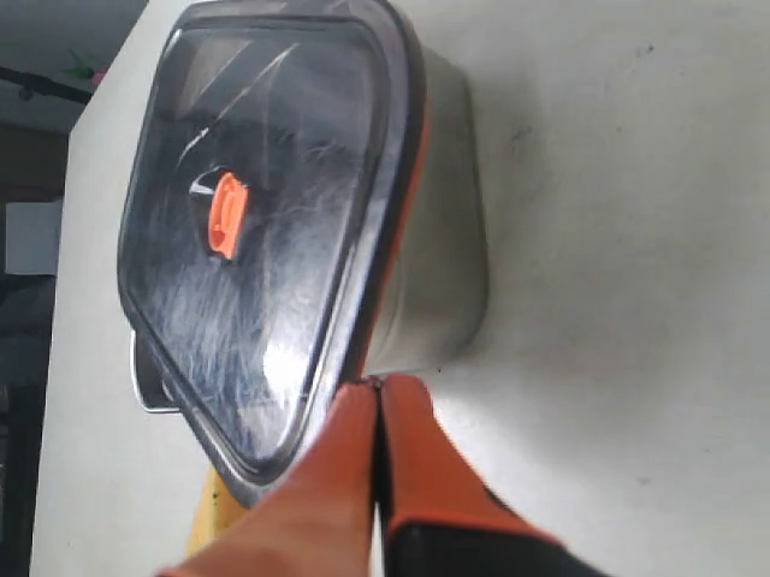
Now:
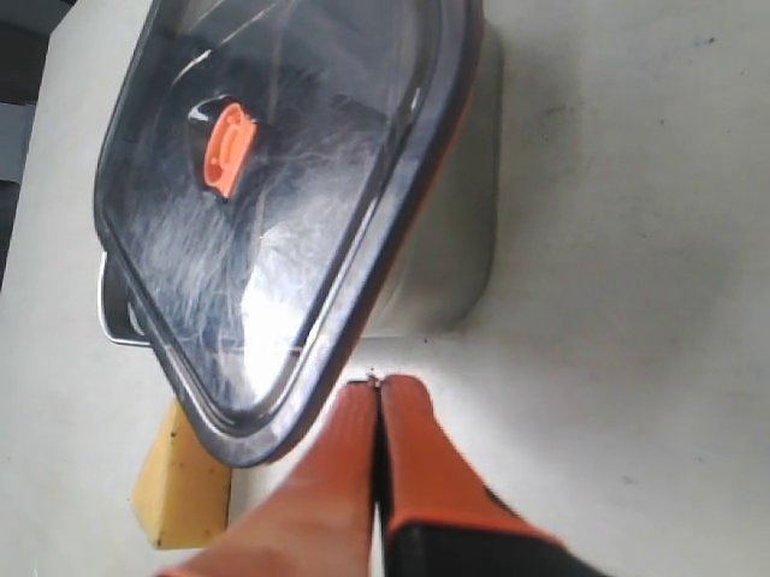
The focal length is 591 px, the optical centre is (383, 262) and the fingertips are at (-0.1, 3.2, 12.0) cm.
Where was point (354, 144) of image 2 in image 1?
[331, 193]
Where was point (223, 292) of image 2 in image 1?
[236, 348]
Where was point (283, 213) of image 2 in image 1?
[278, 266]
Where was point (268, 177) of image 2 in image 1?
[263, 234]
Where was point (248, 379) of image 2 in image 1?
[267, 427]
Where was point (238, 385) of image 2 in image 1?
[259, 434]
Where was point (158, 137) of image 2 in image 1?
[168, 213]
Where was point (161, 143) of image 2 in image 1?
[171, 218]
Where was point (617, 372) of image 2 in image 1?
[617, 375]
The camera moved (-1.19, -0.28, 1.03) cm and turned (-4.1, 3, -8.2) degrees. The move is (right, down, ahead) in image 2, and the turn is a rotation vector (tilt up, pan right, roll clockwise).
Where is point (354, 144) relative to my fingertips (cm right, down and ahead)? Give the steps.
Match in image 1: (331, 193)
Lens distortion: small
With the camera's turn undone = (331, 193) rotated by (4.1, -3, 8.2) degrees = (313, 140)
Shift in x = 313 - 354 = -41 px
Pixels from centre = 313 - 383 = -70 px
Depth = (focal length · move right - pixels from centre · move ahead) / shift = (591 · (-1.19) - (-70) · 1.03) / (-41) = (-703.29 - (-72.1)) / (-41) = -631.19 / (-41) = 15.4 cm
Right of the camera = (x - centre x) · depth / focal length = (354 - 383) · 15.4 / 591 = -0.8 cm
Down from the camera = (y - centre y) · depth / focal length = (144 - 262) · 15.4 / 591 = -3.1 cm
From the fingertips = (right, down, depth) - fingertips = (-0.8, -3.1, 15.4) - (-0.1, 3.2, 12.0) = (-0.7, -6.3, 3.4) cm
Between the fingers? no
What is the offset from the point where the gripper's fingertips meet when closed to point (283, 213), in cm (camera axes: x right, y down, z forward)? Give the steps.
Match in image 1: (278, 266)
Lens distortion: small
With the camera's turn undone = (278, 266) rotated by (4.1, -3, 8.2) degrees = (249, 206)
Shift in x = 249 - 283 = -34 px
Pixels from centre = 249 - 383 = -134 px
Depth = (focal length · move right - pixels from centre · move ahead) / shift = (591 · (-1.19) - (-134) · 1.03) / (-34) = (-703.29 - (-138.02)) / (-34) = -565.27 / (-34) = 16.6 cm
Right of the camera = (x - centre x) · depth / focal length = (283 - 383) · 16.6 / 591 = -2.8 cm
Down from the camera = (y - centre y) · depth / focal length = (213 - 262) · 16.6 / 591 = -1.4 cm
From the fingertips = (right, down, depth) - fingertips = (-2.8, -1.4, 16.6) - (-0.1, 3.2, 12.0) = (-2.7, -4.6, 4.6) cm
Between the fingers? no
